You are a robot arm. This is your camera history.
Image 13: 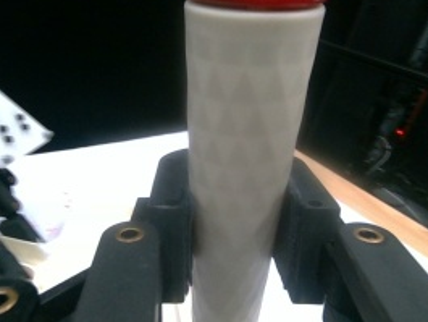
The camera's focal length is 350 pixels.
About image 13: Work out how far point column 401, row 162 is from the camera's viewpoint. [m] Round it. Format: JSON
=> {"result_m": 1.87}
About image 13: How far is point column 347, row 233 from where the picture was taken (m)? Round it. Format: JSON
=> {"result_m": 0.07}
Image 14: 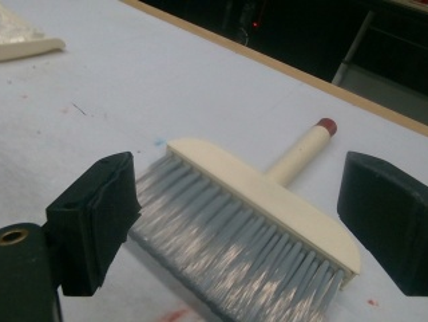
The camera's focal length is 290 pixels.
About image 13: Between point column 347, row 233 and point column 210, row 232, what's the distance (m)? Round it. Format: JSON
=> {"result_m": 0.03}
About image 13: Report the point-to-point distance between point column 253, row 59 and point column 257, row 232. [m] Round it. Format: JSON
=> {"result_m": 0.04}
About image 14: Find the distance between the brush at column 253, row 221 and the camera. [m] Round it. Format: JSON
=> {"result_m": 0.20}
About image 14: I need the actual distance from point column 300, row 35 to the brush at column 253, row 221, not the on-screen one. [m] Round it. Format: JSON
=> {"result_m": 1.75}
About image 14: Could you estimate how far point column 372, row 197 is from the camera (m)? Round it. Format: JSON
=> {"result_m": 0.08}
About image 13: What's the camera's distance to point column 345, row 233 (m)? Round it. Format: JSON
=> {"result_m": 0.07}
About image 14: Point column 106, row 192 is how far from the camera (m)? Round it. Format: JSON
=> {"result_m": 0.07}
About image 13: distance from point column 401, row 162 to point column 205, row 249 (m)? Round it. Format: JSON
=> {"result_m": 2.04}
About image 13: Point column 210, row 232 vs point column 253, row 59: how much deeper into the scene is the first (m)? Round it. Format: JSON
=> {"result_m": 0.02}
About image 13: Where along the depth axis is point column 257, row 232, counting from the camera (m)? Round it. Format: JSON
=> {"result_m": 0.08}
